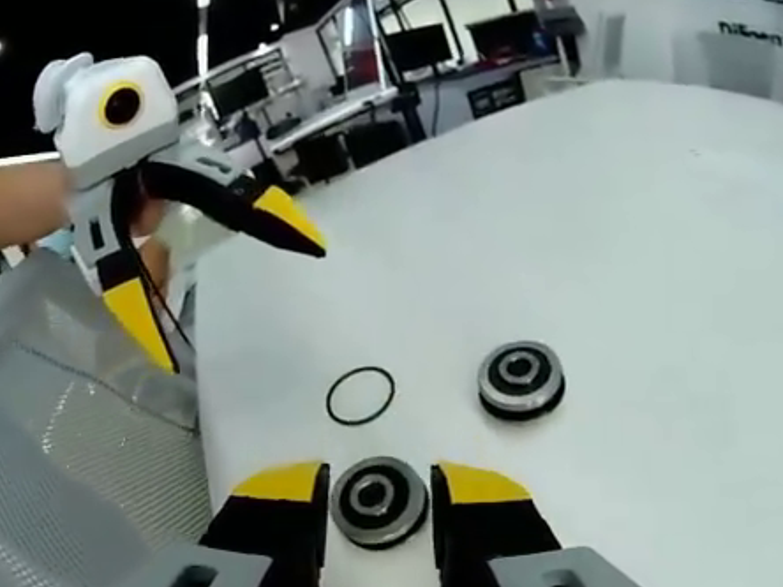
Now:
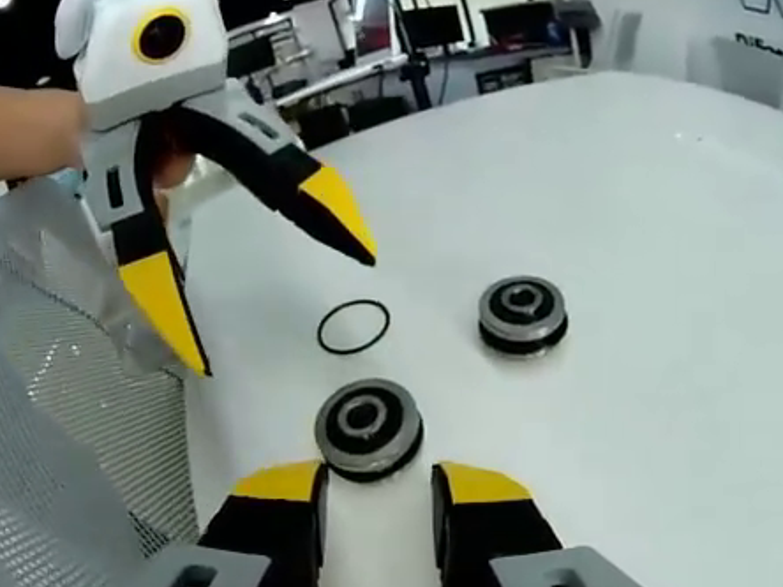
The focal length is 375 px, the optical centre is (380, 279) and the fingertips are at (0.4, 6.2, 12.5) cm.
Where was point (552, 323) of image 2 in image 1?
[550, 389]
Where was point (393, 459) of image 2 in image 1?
[402, 532]
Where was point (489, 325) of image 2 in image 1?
[488, 397]
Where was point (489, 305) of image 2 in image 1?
[488, 375]
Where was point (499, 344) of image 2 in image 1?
[499, 413]
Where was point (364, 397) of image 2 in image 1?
[373, 476]
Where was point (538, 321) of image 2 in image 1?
[536, 390]
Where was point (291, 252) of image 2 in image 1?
[296, 311]
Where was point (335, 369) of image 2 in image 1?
[344, 438]
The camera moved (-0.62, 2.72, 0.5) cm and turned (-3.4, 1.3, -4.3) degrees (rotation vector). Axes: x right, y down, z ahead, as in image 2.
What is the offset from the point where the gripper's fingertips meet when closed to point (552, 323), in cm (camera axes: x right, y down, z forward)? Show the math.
Same point in image 1: (550, 389)
Lens distortion: too large to triangulate
Estimated depth ~ 15.0 cm
Right of the camera ~ 7.5 cm
Down from the camera ~ 1.9 cm
From the fingertips = (right, down, depth) - fingertips = (7.5, 1.9, 15.0) - (0.4, 6.2, 12.5) = (7.1, -4.3, 2.5) cm
If I closed now, would that point be between the fingertips? no
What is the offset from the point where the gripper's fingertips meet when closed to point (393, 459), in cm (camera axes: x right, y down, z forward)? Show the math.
Same point in image 1: (402, 532)
Lens distortion: too large to triangulate
Estimated depth ~ 12.2 cm
Right of the camera ~ 0.5 cm
Down from the camera ~ 6.4 cm
From the fingertips = (right, down, depth) - fingertips = (0.5, 6.4, 12.2) - (0.4, 6.2, 12.5) = (0.1, 0.2, -0.3) cm
If I closed now, would that point be between the fingertips? yes
